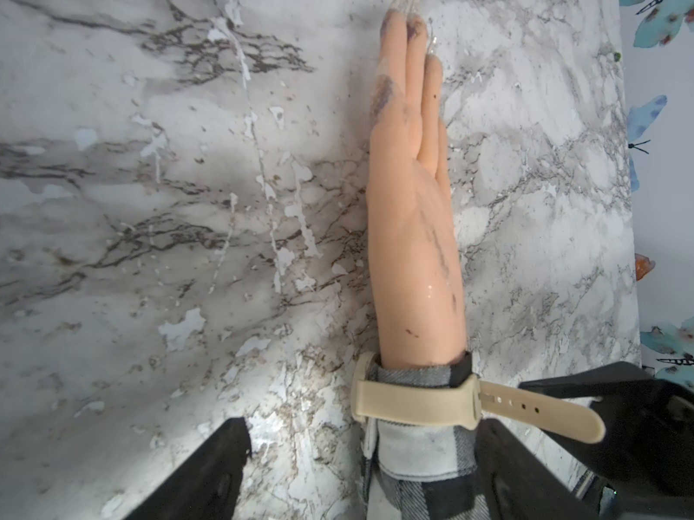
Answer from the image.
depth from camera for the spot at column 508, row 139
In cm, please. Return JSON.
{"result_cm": 25.1}
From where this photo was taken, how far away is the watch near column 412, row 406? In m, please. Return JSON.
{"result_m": 0.124}
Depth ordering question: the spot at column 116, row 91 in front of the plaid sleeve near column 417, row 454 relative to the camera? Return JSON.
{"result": true}
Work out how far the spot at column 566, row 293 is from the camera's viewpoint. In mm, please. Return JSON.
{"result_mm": 314}
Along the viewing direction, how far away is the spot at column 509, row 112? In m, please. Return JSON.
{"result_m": 0.253}
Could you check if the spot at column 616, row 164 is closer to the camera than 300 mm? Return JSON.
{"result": false}
